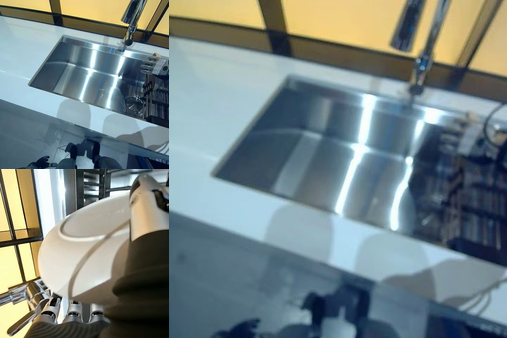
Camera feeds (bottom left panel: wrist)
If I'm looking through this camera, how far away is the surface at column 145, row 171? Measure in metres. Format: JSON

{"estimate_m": 0.196}

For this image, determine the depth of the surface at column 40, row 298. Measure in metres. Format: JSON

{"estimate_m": 0.267}

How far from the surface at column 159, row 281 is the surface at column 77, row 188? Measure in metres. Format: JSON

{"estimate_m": 0.218}

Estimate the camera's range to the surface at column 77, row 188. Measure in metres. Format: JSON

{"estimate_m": 0.221}

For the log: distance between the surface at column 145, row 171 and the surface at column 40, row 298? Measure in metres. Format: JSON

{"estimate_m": 0.304}

